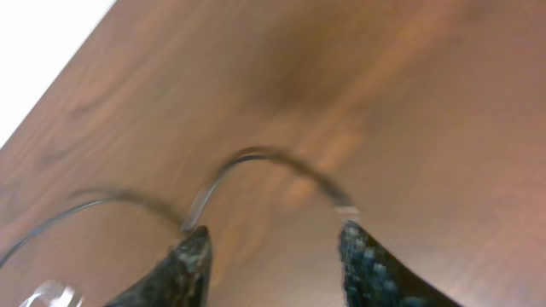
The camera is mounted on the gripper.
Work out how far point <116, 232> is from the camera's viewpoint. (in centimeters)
30.7 centimeters
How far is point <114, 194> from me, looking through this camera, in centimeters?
31.5 centimeters
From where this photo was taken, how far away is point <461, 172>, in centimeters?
21.6 centimeters
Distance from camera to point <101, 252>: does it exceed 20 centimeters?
Yes
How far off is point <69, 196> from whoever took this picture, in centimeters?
33.4 centimeters
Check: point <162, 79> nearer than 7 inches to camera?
No
